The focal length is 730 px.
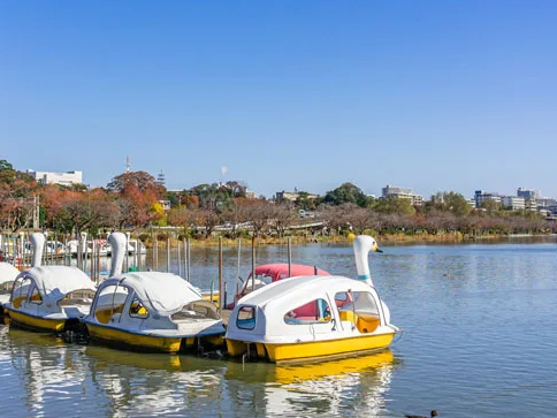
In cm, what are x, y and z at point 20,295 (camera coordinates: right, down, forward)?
(-891, 299, 2456)

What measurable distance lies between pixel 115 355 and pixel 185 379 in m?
3.50

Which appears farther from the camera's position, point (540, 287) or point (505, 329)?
point (540, 287)

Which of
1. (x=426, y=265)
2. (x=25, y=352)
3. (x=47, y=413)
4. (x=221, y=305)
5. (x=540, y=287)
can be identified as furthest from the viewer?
(x=426, y=265)

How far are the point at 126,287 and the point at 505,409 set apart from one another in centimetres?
1032

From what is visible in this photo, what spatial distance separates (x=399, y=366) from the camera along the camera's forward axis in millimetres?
19136

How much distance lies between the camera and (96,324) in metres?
20.7

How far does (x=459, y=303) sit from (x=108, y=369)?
64.6 ft

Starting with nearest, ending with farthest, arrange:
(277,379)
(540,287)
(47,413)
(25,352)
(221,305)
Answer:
1. (47,413)
2. (277,379)
3. (25,352)
4. (221,305)
5. (540,287)

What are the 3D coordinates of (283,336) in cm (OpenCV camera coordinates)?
(12, 312, 1794)

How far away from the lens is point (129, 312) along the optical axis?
66.2 feet

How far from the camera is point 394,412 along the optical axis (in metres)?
14.6

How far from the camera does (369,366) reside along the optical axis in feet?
61.7

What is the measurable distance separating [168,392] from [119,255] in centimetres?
1022

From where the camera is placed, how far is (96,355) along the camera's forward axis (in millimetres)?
19812

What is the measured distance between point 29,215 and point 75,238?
4.92 metres

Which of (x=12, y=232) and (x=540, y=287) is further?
(x=12, y=232)

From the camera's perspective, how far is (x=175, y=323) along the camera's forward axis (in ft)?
62.7

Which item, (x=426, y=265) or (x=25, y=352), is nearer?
(x=25, y=352)

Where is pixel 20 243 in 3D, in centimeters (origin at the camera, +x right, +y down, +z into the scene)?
(-2030, 274, 5583)

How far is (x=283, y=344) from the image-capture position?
17.8 metres

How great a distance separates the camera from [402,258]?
6716 cm

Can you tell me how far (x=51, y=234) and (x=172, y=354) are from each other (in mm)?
57745
